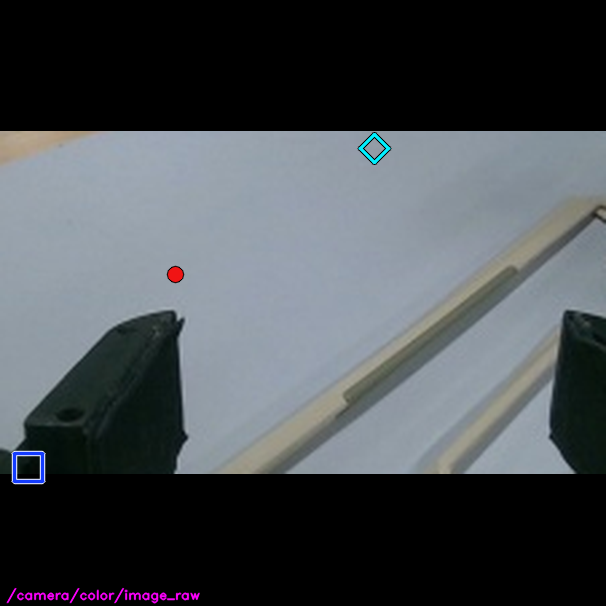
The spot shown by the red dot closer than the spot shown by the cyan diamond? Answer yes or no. yes
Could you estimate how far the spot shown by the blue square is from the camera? 7.0 centimetres.
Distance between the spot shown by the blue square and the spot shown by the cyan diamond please Close to 43.9 centimetres.
